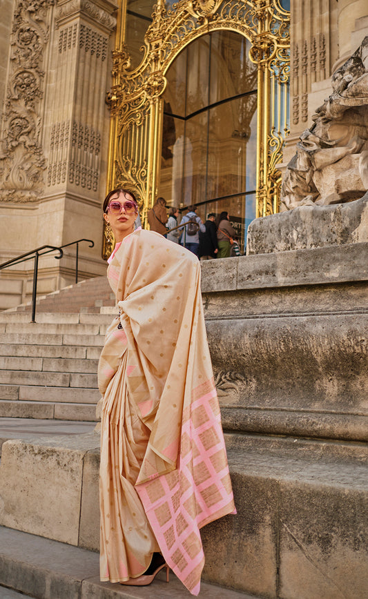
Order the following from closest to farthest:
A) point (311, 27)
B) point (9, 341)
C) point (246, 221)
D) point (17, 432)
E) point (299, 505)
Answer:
point (299, 505) < point (17, 432) < point (9, 341) < point (311, 27) < point (246, 221)

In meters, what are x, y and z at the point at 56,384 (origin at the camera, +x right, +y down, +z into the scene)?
(-1.30, 0.86, 5.41)

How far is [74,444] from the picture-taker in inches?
94.4

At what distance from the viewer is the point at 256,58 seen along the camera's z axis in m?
11.1

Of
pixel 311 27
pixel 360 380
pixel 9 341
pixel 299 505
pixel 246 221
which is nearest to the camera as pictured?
pixel 299 505

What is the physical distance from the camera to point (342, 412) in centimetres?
205

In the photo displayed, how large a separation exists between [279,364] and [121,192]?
3.24ft

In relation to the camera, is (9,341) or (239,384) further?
(9,341)

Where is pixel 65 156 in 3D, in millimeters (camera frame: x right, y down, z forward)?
(-2750, -3302, 12289)

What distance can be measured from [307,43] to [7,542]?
914 centimetres

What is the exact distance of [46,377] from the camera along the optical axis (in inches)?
215

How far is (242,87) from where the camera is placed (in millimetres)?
13344

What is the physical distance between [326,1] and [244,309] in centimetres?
861

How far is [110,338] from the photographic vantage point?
1.99m

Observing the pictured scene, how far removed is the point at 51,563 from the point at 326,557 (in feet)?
3.41

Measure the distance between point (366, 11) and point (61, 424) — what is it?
13.7 ft

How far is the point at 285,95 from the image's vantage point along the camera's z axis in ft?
35.2

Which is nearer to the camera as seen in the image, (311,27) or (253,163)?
(311,27)

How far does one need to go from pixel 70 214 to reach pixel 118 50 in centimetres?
456

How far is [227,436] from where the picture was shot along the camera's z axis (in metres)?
2.29

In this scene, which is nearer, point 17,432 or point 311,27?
point 17,432

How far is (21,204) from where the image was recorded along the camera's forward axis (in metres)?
12.7

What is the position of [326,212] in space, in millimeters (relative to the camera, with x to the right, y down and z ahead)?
(718, -441, 2680)
